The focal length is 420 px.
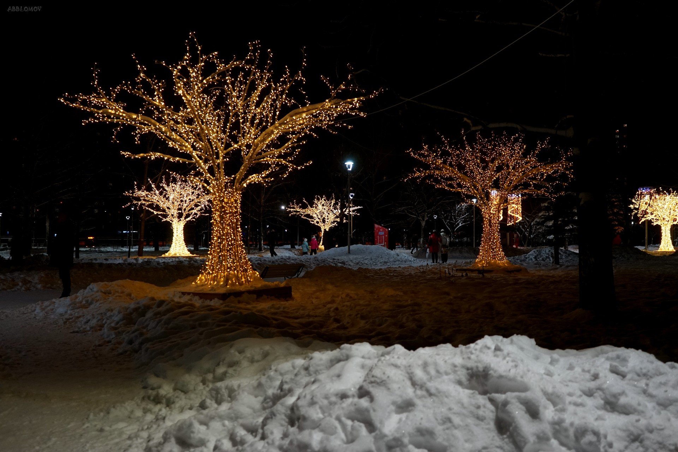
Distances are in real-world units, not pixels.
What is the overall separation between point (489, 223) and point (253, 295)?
10742 millimetres

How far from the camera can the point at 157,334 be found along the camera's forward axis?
629 cm

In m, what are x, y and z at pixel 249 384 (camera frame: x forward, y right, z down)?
(3.79, -0.80, 1.42)

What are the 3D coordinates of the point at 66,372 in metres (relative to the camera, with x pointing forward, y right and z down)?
(5.04, -3.23, 1.73)

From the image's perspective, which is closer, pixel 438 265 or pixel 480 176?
pixel 480 176

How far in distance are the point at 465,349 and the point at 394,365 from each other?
2.04 ft

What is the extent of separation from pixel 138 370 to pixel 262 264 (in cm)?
1460

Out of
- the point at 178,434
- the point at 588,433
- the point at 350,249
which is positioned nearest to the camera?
the point at 588,433

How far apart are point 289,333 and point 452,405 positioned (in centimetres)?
394

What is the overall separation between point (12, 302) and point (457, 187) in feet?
52.2

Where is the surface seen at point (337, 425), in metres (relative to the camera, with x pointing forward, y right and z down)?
(2.77, -0.01, 1.30)

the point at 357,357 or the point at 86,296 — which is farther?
the point at 86,296

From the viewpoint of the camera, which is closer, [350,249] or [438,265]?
[438,265]

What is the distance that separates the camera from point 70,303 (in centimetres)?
895

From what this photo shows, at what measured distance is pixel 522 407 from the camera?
2.68 m

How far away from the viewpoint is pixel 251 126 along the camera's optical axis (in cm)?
1054

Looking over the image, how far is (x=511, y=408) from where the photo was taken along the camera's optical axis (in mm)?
2670

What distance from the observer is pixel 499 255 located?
16672mm

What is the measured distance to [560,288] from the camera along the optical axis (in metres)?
11.3

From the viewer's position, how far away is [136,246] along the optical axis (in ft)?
178

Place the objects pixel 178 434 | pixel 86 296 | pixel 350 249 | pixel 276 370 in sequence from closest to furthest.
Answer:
pixel 178 434 < pixel 276 370 < pixel 86 296 < pixel 350 249

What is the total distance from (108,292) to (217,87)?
5480 mm

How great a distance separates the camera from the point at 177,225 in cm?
2656
